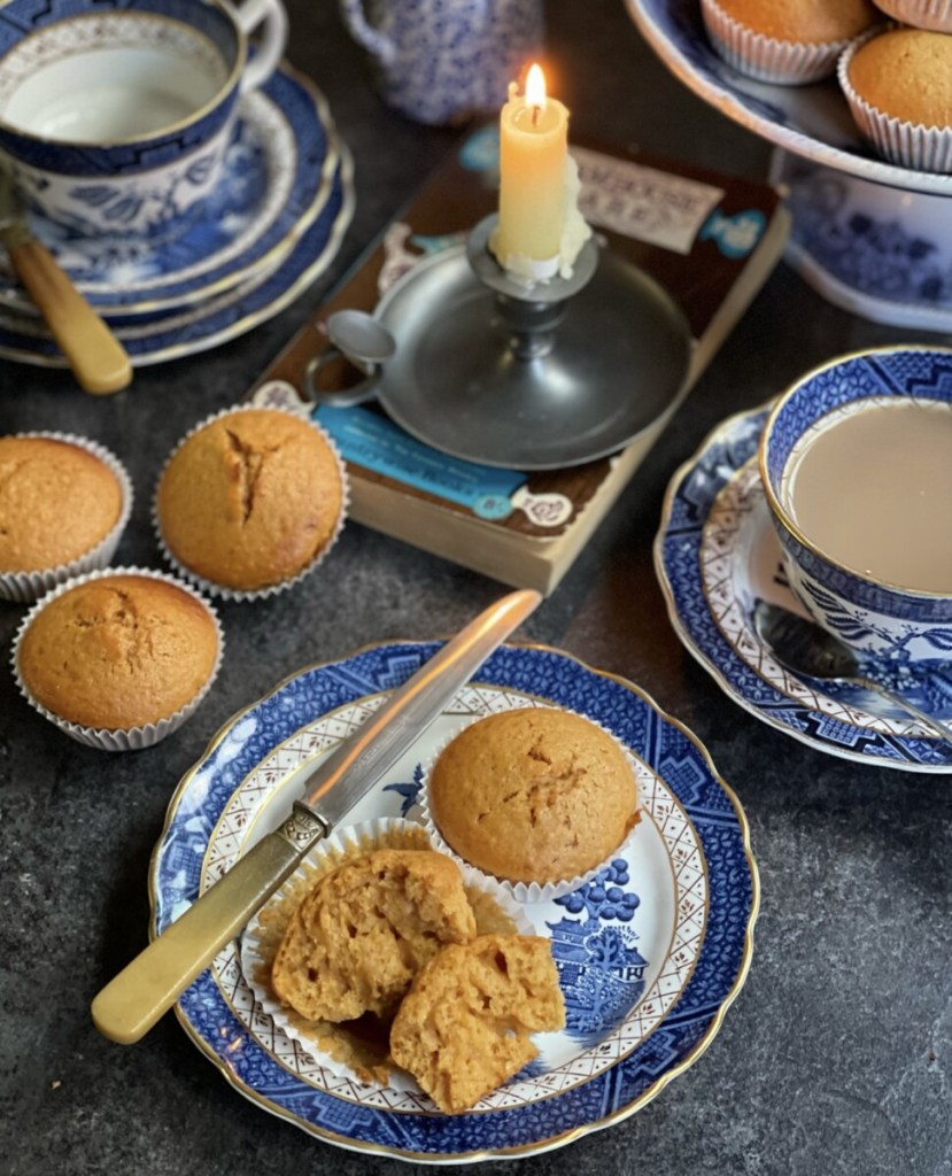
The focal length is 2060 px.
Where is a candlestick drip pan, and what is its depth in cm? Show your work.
Position in the image: (531, 361)
Edge pixels: (322, 396), (689, 364)
Apparent size = √((689 − 322)² + (396 − 364)²) = 368 px
Actual size ≈ 14.1 cm
Distance = focal length × actual size / apparent size = 2060 × 14.1 / 368 = 78.9 cm
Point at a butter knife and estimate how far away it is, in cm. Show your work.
Position in the image: (299, 829)
Edge pixels: (105, 1034), (524, 593)
Apparent size = √((524 − 105)² + (1034 − 593)²) = 608 px
Actual size ≈ 19.1 cm
Distance = focal length × actual size / apparent size = 2060 × 19.1 / 608 = 64.7 cm
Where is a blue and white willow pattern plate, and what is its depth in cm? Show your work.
Position in the image: (601, 929)
Edge pixels: (159, 853), (751, 952)
Apparent size = √((751 − 159)² + (952 − 853)²) = 600 px
Actual size ≈ 19.1 cm
Distance = focal length × actual size / apparent size = 2060 × 19.1 / 600 = 65.6 cm
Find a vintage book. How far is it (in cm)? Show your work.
Position in the image: (573, 498)
Edge pixels: (362, 523), (719, 175)
Apparent size = √((719 − 362)² + (523 − 175)²) = 499 px
Actual size ≈ 19.8 cm
Distance = focal length × actual size / apparent size = 2060 × 19.8 / 499 = 81.7 cm
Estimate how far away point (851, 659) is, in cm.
70.3
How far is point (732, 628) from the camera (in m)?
0.710
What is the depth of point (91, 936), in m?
0.674
